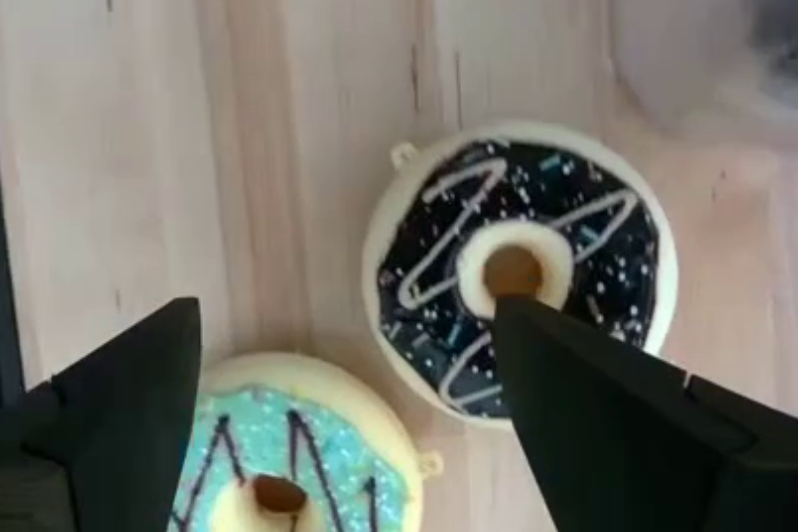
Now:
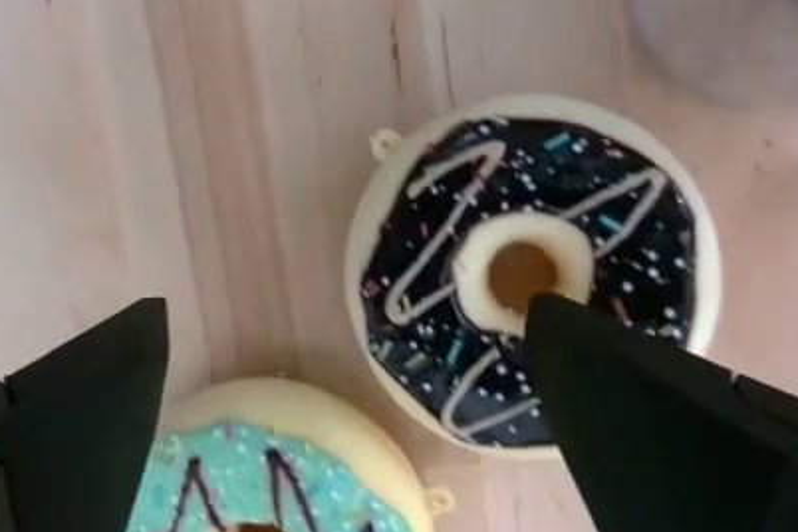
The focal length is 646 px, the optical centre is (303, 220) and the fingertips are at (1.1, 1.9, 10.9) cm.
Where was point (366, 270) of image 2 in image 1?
[383, 262]
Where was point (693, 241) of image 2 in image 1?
[656, 252]
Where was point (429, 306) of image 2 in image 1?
[435, 295]
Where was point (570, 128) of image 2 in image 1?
[561, 152]
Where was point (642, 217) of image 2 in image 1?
[615, 230]
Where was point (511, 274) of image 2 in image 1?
[504, 272]
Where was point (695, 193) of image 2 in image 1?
[660, 211]
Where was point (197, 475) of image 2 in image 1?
[225, 430]
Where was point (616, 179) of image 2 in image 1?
[596, 197]
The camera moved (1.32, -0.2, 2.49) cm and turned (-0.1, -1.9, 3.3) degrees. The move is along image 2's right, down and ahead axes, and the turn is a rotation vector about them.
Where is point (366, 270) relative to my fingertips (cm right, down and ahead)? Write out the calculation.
Match in image 1: (383, 262)
Lens distortion: small
With the camera's turn undone = (383, 262) rotated by (0.1, 1.9, -3.3) degrees = (407, 256)
Shift in x = 407 - 366 = 41 px
Pixels from centre = 407 - 303 = 104 px
Depth = (focal length × move right - pixels from centre × move ahead) / shift = (646 × 1.32 - 104 × 2.49) / 41 = (852.72 - 258.96) / 41 = 593.76 / 41 = 14.5 cm
Right of the camera = (x - centre x) × depth / focal length = (366 - 303) × 14.5 / 646 = 1.4 cm
Down from the camera = (y - centre y) × depth / focal length = (270 - 220) × 14.5 / 646 = 1.1 cm
Offset = (right, down, depth) - fingertips = (1.4, 1.1, 14.5) - (1.1, 1.9, 10.9) = (0.3, -0.8, 3.6) cm
Is that point where the fingertips would close? no
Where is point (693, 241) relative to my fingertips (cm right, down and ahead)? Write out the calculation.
Match in image 1: (656, 252)
Lens distortion: small
With the camera's turn undone = (656, 252) rotated by (0.1, 1.9, -3.3) degrees = (686, 230)
Shift in y = 230 - 241 = -11 px
Pixels from centre = 230 - 220 = 10 px
Depth = (focal length × move down - pixels from centre × move ahead) / shift = (646 × (-0.2) - 10 × 2.49) / (-11) = (-129.2 - 24.9) / (-11) = -154.1 / (-11) = 14.0 cm
Right of the camera ≈ 8.6 cm
Down from the camera ≈ 0.5 cm
Offset = (right, down, depth) - fingertips = (8.6, 0.5, 14.0) - (1.1, 1.9, 10.9) = (7.5, -1.4, 3.1) cm
Is that point where the fingertips would close? no
